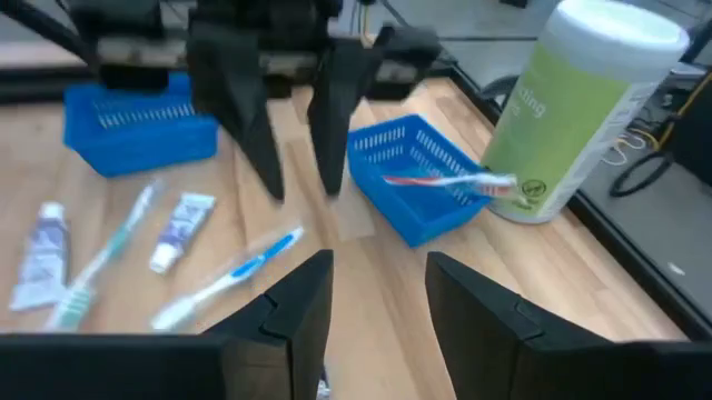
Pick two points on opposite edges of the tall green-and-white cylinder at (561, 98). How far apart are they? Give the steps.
Physical span ≈ 10.6 cm
Edges: (524, 69), (613, 140)
Apparent span = sqrt((613 - 524)^2 + (140 - 69)^2) = 114 px
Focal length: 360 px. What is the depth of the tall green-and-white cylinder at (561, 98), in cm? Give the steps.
Distance from the camera = focal length * physical span / apparent span = 360 * 10.6 / 114 = 33.5 cm
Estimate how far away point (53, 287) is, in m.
0.303
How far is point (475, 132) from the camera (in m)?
0.536
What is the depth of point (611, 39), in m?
0.275
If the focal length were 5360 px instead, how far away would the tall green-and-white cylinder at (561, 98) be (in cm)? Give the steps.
Distance from the camera = focal length * physical span / apparent span = 5360 * 10.6 / 114 = 498.4 cm
